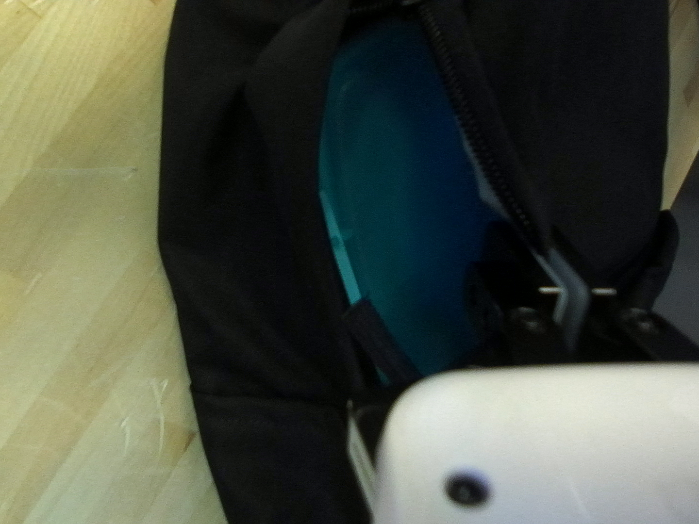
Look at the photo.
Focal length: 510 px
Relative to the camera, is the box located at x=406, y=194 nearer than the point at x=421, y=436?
no
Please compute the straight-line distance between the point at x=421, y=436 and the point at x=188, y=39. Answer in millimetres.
Just about 204 mm.
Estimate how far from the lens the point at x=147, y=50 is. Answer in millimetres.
The point at x=147, y=50 sits about 217 mm away.
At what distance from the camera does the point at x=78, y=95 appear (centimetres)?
It's about 20.4 cm away.
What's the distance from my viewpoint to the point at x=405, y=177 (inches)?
About 7.2 in from the camera.
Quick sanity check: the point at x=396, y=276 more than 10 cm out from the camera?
yes
